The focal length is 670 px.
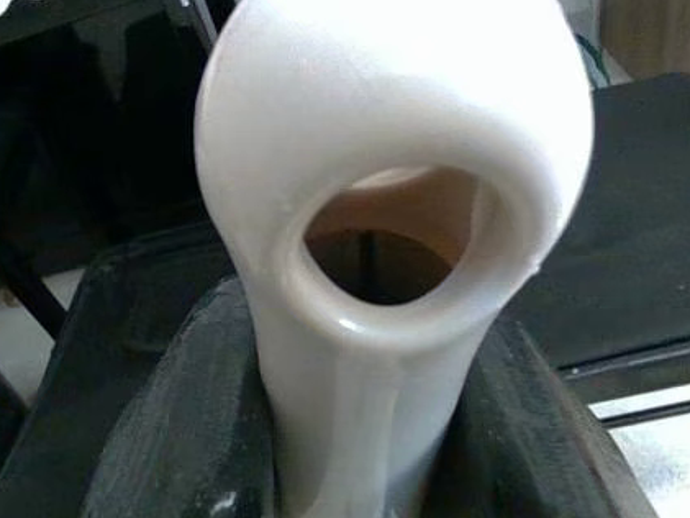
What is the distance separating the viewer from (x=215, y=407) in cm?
6.2

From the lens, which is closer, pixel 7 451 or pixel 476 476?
pixel 476 476

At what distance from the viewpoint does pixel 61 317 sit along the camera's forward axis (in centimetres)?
97.0

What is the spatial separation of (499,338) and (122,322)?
35.62 inches

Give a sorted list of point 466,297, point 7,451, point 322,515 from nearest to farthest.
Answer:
point 466,297 < point 322,515 < point 7,451

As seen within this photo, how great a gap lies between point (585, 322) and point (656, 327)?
53mm

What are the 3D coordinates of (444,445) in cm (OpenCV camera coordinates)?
(1.1, 2.0, 7.3)

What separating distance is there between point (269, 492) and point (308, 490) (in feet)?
0.042

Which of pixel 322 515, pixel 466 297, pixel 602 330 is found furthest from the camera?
pixel 602 330

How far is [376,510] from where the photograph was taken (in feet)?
0.250

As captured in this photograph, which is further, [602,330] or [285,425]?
[602,330]

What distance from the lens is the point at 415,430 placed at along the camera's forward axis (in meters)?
0.066

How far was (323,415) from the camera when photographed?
2.51 inches

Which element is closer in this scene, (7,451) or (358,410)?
(358,410)

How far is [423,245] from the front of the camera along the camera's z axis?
67 mm

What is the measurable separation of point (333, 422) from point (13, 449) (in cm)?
86.5

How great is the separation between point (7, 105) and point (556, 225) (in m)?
0.985

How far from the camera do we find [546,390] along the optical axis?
0.224 ft

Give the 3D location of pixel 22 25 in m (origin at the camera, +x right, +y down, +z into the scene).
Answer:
(-0.364, -0.264, 0.714)

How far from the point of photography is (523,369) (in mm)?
70

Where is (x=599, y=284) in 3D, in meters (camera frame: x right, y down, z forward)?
(0.221, 0.023, 0.598)

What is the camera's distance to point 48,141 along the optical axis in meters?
0.929
